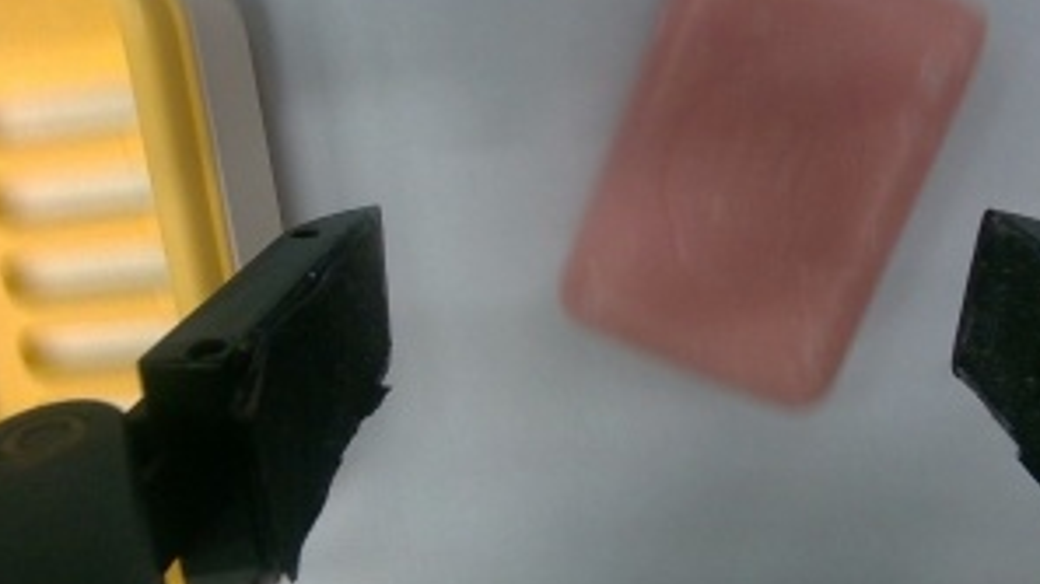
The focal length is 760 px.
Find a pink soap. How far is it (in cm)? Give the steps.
Pixel: (814, 54)
Opposite edges: (630, 107), (904, 213)
Span in the image = sqrt((904 - 630)^2 + (213 - 107)^2) = 294 px
Physical span: about 5.0 cm
Depth = focal length * physical span / span in the image = 760 * 5.0 / 294 = 12.9 cm
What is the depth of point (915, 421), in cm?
16.2
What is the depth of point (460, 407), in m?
0.173
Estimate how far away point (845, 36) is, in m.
0.124
